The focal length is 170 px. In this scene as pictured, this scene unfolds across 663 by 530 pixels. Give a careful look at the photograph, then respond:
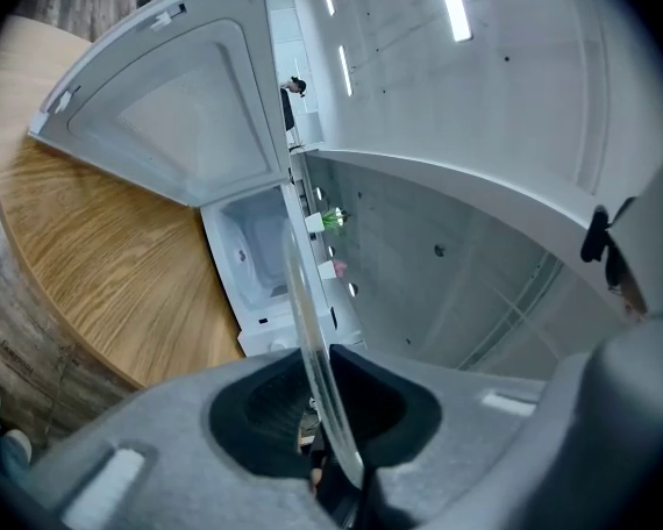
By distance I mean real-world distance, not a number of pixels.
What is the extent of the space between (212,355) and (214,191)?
0.344 meters

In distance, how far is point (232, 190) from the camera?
330 millimetres

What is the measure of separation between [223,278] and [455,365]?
4.499m

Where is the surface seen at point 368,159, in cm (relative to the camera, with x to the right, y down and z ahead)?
(55.0, -153.8, 231.0)

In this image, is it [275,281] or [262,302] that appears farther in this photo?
[275,281]

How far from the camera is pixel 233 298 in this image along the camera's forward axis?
0.396 m

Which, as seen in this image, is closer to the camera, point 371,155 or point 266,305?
point 266,305

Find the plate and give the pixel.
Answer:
[303, 300]

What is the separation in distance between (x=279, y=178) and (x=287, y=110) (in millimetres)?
1110

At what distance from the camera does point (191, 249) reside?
0.308m

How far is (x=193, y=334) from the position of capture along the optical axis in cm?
25.7

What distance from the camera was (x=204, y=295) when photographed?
1.056ft

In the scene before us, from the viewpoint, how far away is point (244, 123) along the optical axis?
175 millimetres

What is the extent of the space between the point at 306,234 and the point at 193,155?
27.3 cm

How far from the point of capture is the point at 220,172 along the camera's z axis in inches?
10.31

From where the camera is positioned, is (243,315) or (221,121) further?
(243,315)

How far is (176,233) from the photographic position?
0.874 ft

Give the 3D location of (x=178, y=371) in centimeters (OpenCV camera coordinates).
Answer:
(-23.5, 16.9, 19.2)
